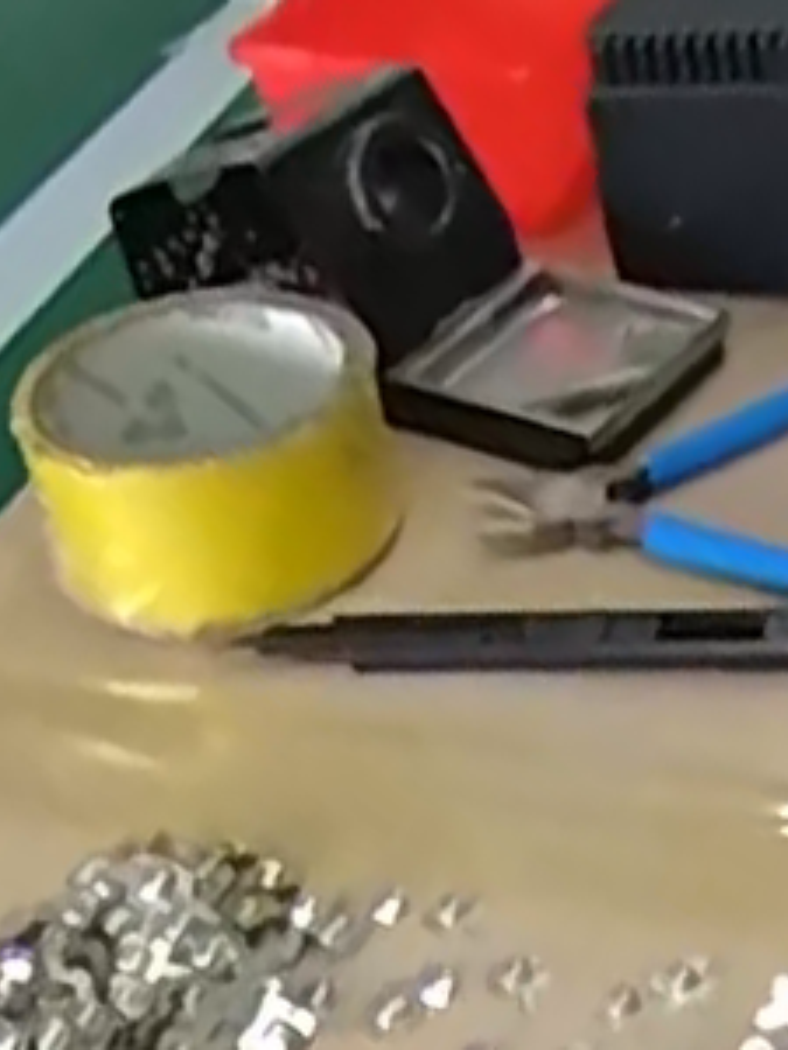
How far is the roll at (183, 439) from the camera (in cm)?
49.1
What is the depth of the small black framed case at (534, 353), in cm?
54.4
